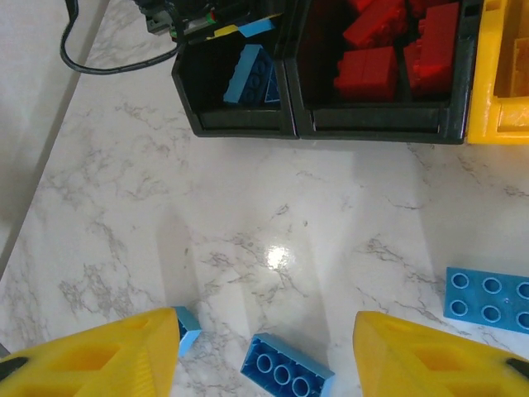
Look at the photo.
To slide the studs-up brick seen at (381, 24) toward the centre of the photo, which side of it should I push, right or left? Answer: right
Relative to the gripper in the camera image, which side does the small blue brick seen at (485, 298) occupy, left or right? Answer: right
Relative to the small blue brick seen at (485, 298), is a rightward gripper move in the camera view a move toward or away from it? Answer: toward
